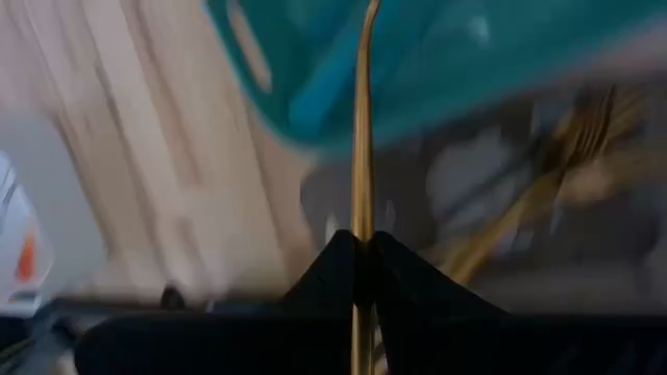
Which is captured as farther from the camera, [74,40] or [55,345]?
[55,345]

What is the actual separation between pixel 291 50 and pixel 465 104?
0.394ft

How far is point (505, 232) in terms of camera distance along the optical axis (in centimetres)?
24.1

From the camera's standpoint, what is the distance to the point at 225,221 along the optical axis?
319 mm

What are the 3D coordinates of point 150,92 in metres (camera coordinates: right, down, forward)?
(-0.165, -0.088, 0.299)

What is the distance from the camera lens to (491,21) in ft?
0.66

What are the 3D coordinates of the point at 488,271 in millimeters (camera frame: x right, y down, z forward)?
(116, 61, 255)

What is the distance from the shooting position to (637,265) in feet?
0.73

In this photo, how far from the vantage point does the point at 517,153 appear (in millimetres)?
222

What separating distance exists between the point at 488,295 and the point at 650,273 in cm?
10.2

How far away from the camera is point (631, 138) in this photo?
198mm

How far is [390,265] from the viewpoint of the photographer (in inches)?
3.11

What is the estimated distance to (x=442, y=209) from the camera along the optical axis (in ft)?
0.82

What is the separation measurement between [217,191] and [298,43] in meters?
0.15

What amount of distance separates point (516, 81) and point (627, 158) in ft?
0.27

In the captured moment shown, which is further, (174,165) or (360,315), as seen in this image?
(174,165)

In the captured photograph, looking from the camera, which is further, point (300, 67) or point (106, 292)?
point (106, 292)

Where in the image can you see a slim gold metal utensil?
(361, 135)
